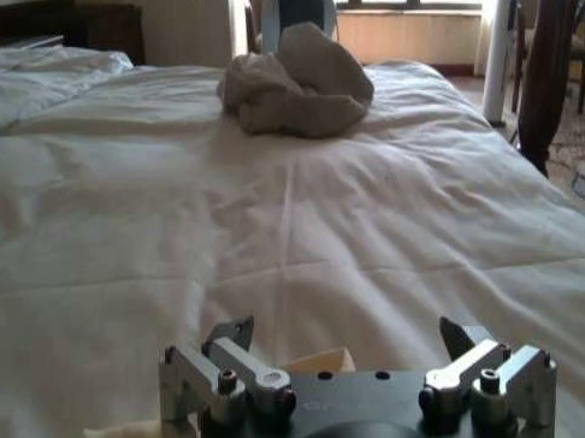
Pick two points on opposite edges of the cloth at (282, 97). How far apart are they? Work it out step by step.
Physical size ≈ 29.1 cm
Opposite edges: (239, 122), (353, 58)
Apparent size = √((353 − 239)² + (122 − 58)²) = 131 px
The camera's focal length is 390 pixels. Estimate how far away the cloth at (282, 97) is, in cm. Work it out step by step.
Distance from the camera = focal length × physical size / apparent size = 390 × 29.1 / 131 = 86.6 cm
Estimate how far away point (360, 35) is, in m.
3.951
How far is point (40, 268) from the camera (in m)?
0.437
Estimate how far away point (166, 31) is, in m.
2.930
